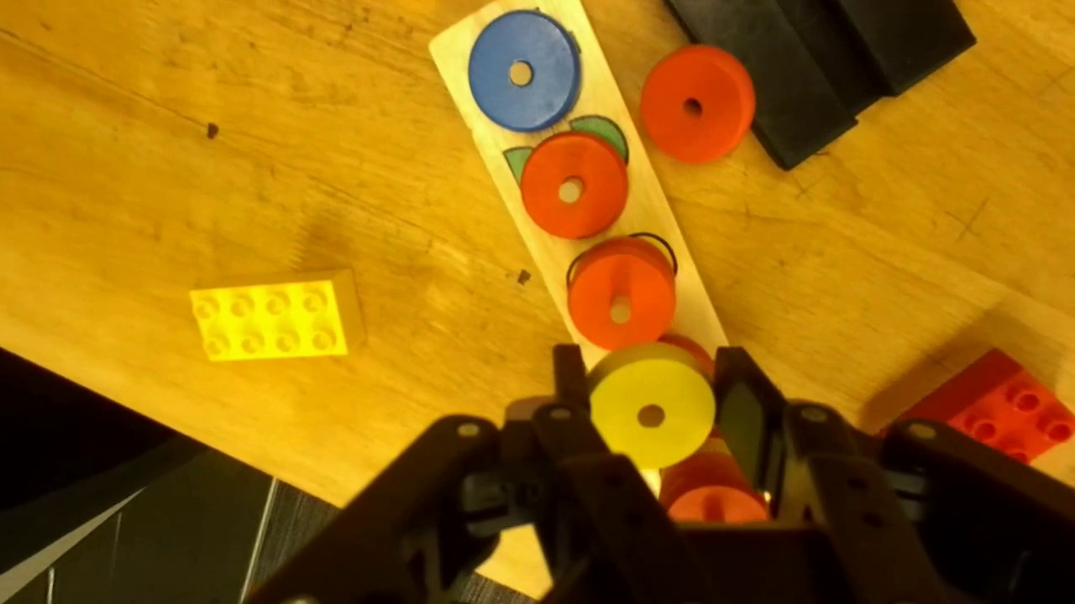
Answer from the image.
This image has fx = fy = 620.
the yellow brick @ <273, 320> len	66 mm.
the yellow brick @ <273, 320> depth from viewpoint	248 mm.
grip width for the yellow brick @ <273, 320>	34 mm.
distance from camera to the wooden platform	221 mm.
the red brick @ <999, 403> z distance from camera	213 mm.
